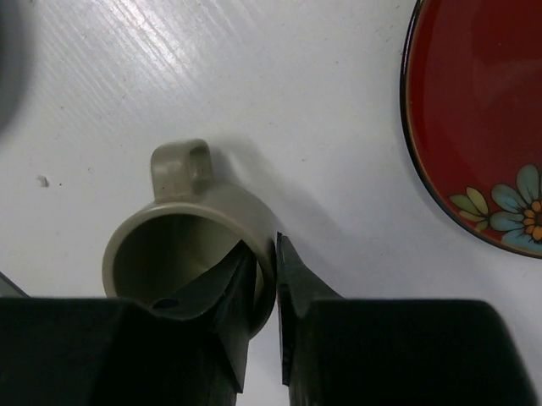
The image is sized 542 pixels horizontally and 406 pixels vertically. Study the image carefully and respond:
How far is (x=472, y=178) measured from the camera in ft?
0.471

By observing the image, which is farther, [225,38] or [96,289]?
[96,289]

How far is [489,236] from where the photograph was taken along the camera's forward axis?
0.474 ft

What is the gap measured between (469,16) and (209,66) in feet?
0.346

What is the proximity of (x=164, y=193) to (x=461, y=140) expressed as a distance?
12.2 cm

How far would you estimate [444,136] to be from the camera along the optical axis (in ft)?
0.448

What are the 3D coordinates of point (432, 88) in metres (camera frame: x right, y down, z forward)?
(0.061, -0.045, 0.131)

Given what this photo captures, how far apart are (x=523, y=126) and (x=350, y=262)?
9.9 centimetres

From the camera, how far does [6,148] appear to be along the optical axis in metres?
0.171

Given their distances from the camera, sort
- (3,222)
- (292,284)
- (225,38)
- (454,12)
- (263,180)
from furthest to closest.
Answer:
(3,222) > (263,180) > (225,38) > (454,12) > (292,284)

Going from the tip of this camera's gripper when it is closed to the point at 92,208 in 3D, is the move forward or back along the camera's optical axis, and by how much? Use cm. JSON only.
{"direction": "forward", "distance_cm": 3.0}

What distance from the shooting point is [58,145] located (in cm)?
16.8

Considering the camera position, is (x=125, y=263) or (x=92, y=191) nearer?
(x=125, y=263)

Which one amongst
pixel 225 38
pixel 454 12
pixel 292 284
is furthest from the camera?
pixel 225 38

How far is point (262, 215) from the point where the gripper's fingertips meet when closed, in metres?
0.013

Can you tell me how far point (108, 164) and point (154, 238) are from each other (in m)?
0.050

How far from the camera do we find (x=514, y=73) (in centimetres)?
13.2

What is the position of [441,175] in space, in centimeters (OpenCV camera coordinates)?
(6.9, -1.1, 13.9)

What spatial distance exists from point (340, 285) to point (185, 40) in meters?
0.143

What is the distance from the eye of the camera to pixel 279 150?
0.158 metres

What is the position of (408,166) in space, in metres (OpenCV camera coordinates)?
(0.061, -0.016, 0.155)

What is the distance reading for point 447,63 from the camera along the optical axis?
12.9 cm

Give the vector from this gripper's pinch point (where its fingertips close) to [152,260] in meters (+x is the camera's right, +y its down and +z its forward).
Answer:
(-0.052, 0.009, 0.004)

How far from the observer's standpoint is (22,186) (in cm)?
17.8

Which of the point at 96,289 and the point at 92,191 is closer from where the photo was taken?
the point at 92,191

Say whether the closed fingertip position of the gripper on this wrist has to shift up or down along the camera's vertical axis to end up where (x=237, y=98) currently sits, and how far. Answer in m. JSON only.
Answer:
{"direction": "up", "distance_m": 0.065}
